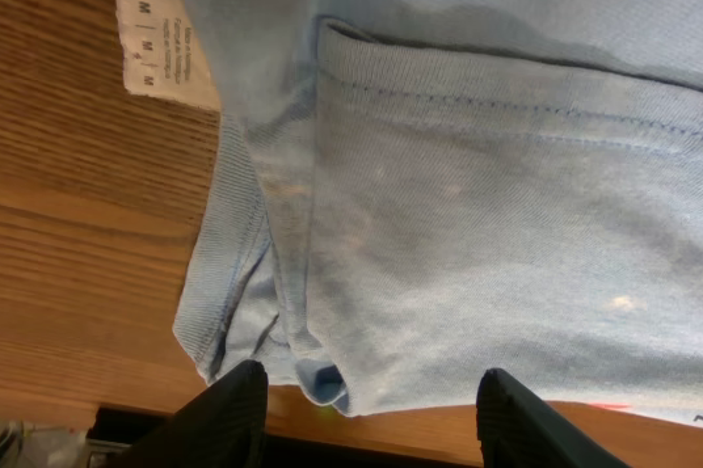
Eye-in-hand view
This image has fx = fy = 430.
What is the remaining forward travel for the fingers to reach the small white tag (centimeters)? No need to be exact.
4
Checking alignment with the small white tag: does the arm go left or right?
left
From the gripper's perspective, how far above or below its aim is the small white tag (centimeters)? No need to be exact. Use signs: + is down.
-6
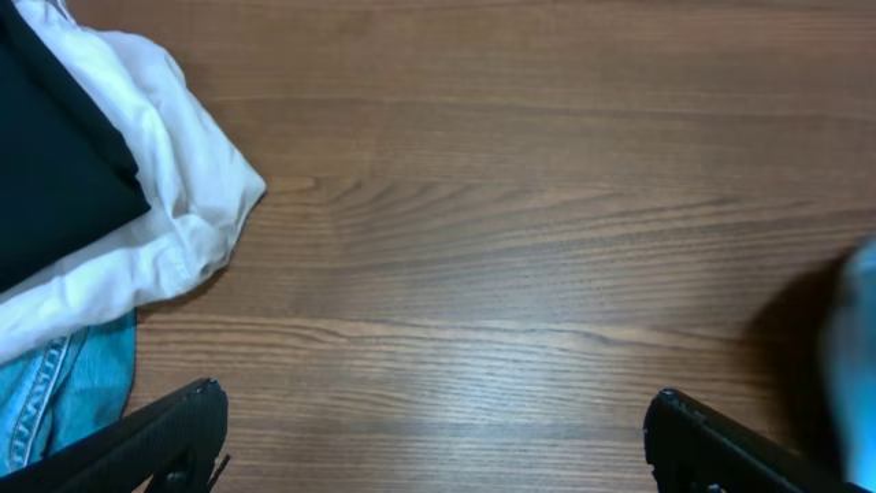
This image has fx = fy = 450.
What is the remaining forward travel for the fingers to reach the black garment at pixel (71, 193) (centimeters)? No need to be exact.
16
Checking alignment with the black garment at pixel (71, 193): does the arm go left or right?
left
